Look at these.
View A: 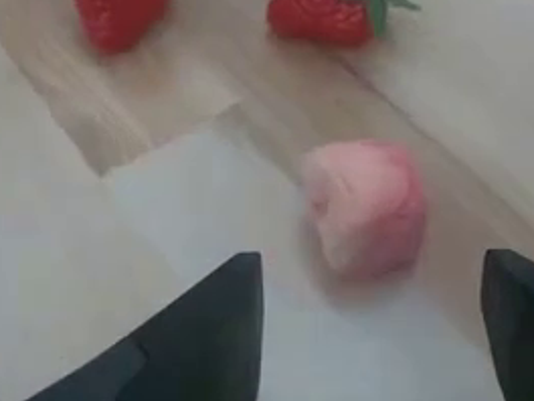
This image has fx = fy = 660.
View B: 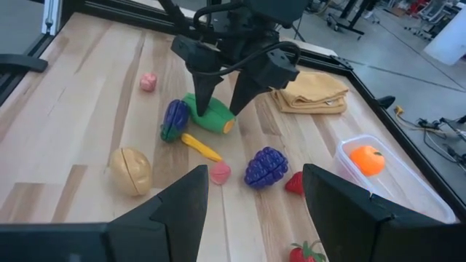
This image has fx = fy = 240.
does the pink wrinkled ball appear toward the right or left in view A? right
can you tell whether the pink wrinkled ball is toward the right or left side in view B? left
